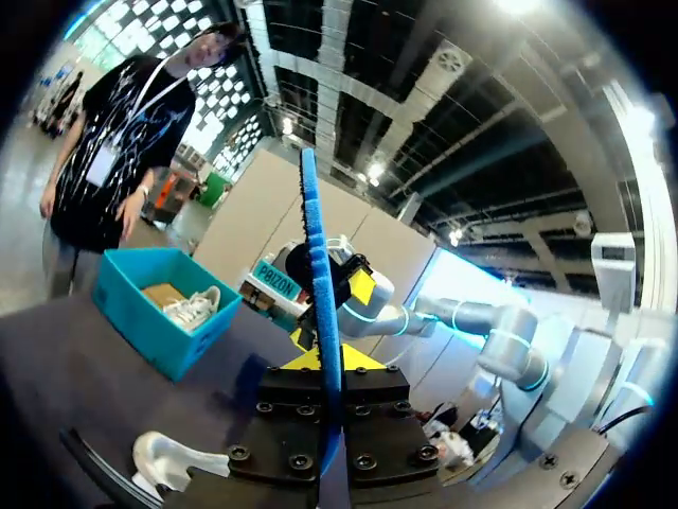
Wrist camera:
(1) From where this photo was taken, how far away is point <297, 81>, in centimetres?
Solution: 518 cm.
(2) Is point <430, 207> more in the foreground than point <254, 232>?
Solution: No.
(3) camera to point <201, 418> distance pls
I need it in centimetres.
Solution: 29 cm.
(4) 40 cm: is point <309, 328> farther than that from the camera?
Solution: No.
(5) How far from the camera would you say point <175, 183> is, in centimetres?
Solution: 289 cm.
